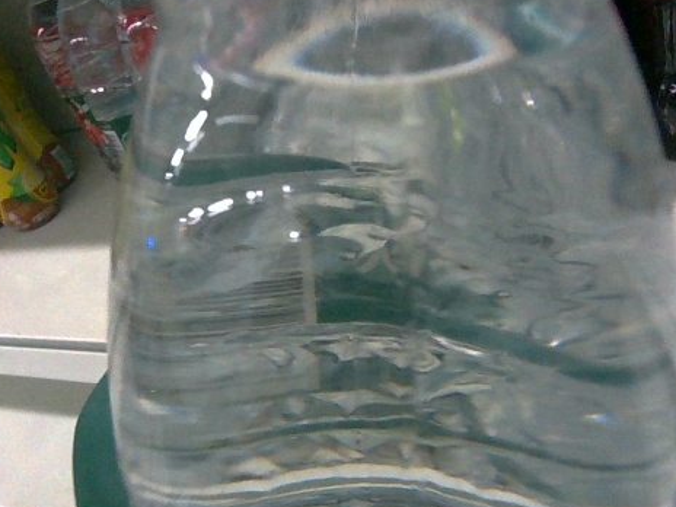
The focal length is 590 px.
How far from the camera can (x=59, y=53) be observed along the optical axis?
491 millimetres

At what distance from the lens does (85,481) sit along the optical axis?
3.79 inches

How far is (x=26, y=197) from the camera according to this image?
57.2 cm

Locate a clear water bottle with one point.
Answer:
(398, 295)

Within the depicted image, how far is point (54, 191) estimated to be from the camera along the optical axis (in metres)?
0.598

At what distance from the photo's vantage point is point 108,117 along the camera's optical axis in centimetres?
43.5

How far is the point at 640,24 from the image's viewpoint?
339 millimetres

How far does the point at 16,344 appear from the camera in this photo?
1.506ft

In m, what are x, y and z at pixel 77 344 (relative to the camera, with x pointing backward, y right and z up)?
(-0.429, -0.196, -0.069)

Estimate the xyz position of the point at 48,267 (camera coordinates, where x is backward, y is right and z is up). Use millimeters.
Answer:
(-525, -267, -13)

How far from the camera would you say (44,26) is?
0.488 metres
